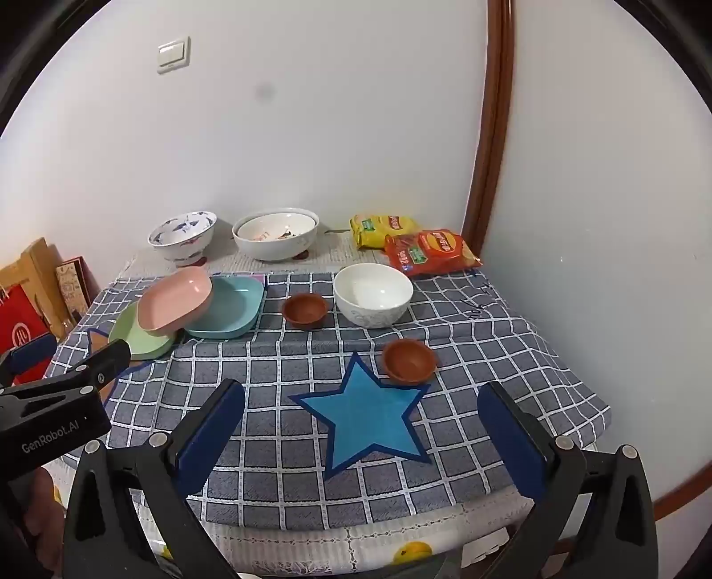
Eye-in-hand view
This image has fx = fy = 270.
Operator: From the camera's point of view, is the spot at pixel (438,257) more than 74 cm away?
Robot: No.
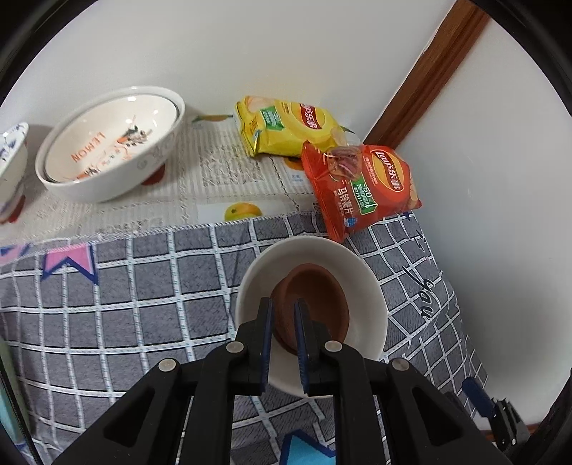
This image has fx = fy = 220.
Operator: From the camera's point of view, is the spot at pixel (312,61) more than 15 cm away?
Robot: Yes.
